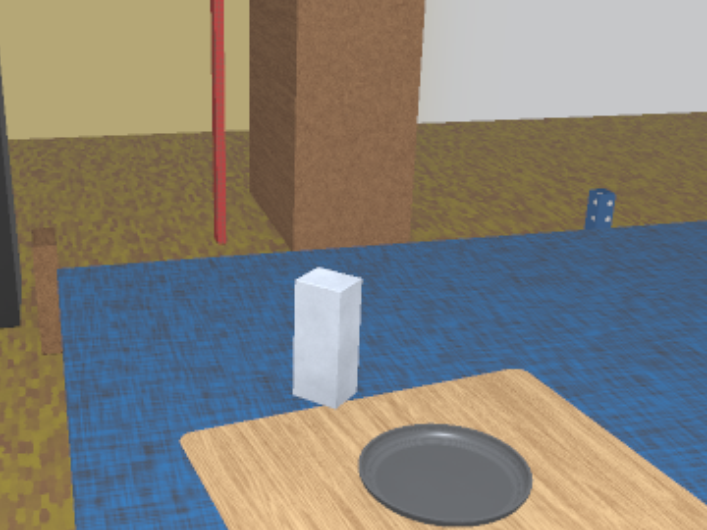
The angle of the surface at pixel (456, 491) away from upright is 90°.
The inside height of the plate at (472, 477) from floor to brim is 15 mm.
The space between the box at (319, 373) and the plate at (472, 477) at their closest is 86 mm.
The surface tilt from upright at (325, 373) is 0°.
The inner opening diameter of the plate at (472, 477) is 159 mm.
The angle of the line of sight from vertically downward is 69°.
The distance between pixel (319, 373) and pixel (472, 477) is 207 mm.
